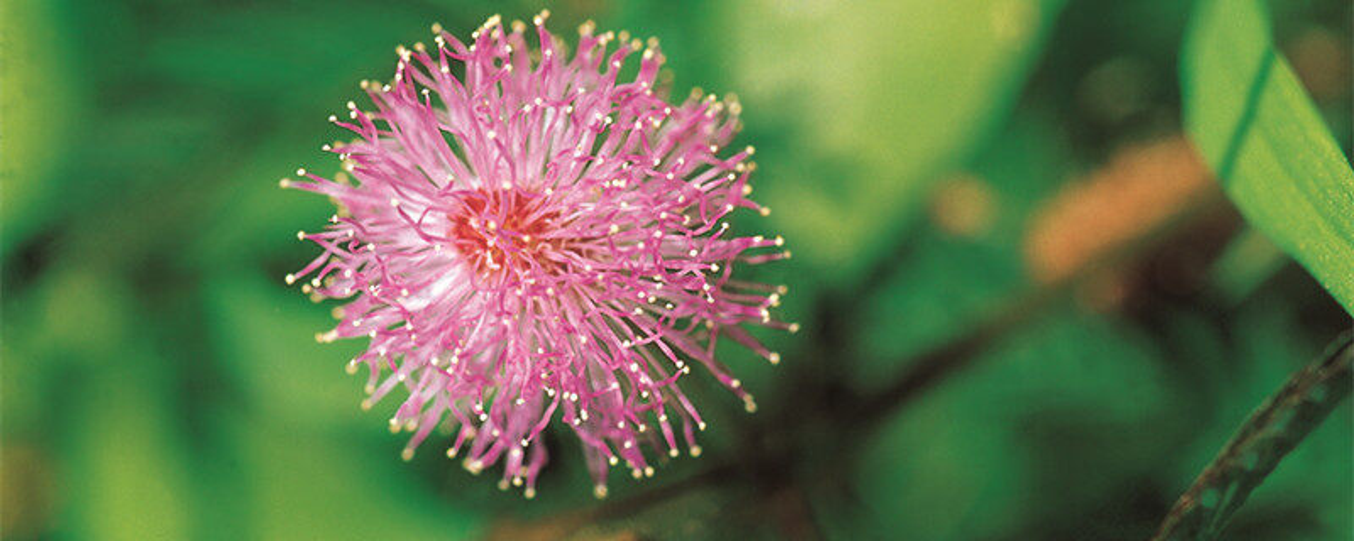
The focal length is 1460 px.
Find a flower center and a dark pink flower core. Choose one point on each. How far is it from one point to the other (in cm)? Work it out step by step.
Flower center: at (506, 232), depth ≈ 6.0 cm
Dark pink flower core: at (537, 247), depth ≈ 6.1 cm
Offset across the image ≈ 0.1 cm
Depth offset = 6.1 − 6.0 = 0.1 cm
Straight-line distance = √(offset across the image² + depth offset²) = √(0.1² + 0.1²) = 0.1 cm
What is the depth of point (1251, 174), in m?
0.058
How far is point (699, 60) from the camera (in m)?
0.073
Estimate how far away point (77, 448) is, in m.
0.070
